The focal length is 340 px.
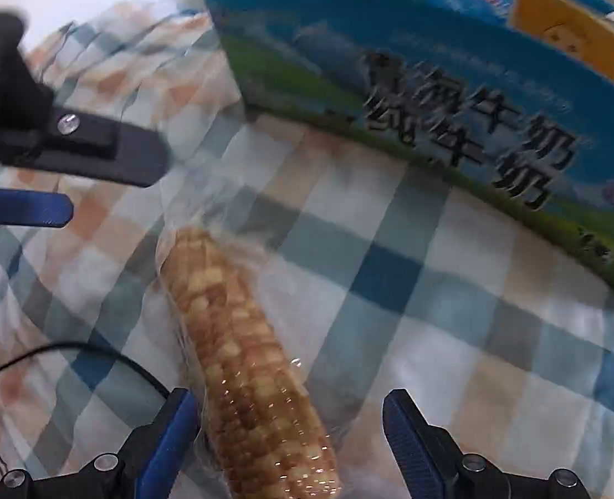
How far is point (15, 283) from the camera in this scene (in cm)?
19.7

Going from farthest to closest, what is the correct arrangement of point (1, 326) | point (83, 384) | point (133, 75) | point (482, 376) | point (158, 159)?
point (133, 75) → point (1, 326) → point (83, 384) → point (482, 376) → point (158, 159)

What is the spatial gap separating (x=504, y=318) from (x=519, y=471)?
0.249 ft

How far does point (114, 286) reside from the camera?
185 mm

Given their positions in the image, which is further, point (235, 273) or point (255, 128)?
point (255, 128)

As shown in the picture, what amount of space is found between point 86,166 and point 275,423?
4.10 inches

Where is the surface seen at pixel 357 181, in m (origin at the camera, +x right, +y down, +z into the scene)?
(0.030, -0.041, 0.197)

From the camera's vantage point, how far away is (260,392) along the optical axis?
0.115 m

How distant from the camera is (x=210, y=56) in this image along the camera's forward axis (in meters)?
0.283

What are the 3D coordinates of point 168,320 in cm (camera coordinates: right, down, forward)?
(-7.5, 3.7, 17.1)

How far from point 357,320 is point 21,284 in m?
0.249

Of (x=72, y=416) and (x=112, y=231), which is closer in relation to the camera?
(x=72, y=416)

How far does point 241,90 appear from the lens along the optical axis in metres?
0.232

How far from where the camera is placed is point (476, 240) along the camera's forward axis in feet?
0.553

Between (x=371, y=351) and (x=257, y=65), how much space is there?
0.187 meters

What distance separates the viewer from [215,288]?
0.145 m

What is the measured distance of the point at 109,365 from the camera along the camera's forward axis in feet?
0.535

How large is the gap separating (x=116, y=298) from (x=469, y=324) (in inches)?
7.76

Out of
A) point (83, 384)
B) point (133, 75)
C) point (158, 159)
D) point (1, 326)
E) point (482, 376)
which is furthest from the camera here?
point (133, 75)

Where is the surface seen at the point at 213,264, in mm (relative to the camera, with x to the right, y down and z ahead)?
(-44, 7, 155)

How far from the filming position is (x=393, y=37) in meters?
0.133

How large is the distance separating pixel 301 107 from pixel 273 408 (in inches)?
7.21

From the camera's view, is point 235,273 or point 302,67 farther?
point 302,67
